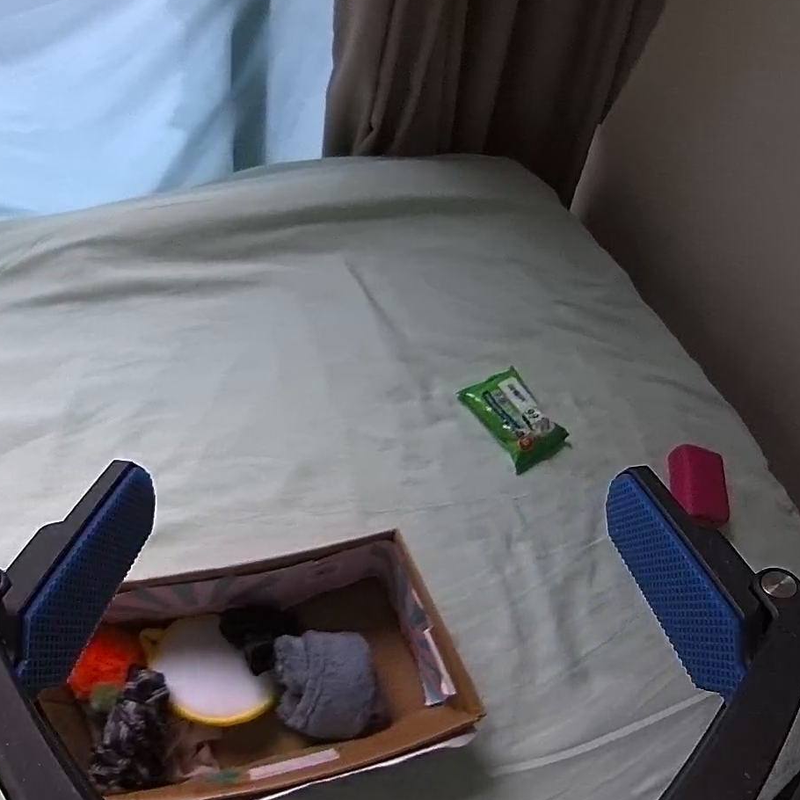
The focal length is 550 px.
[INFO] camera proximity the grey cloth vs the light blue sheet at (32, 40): grey cloth
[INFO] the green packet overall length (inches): 4
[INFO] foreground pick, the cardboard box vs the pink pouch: cardboard box
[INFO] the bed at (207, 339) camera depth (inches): 25
